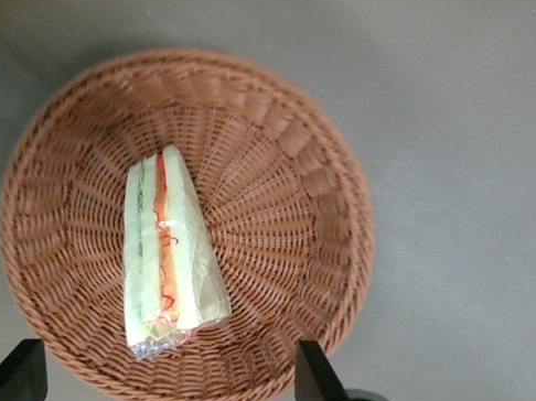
which direction does the sandwich have to move sideways to be centered in the pic?

right

in the photo, does the basket located at (x=292, y=160) have to go down or up to get to the sandwich?

down

What horizontal direction, left or right, takes the basket located at (x=292, y=160) to the sandwich in this picture?

left

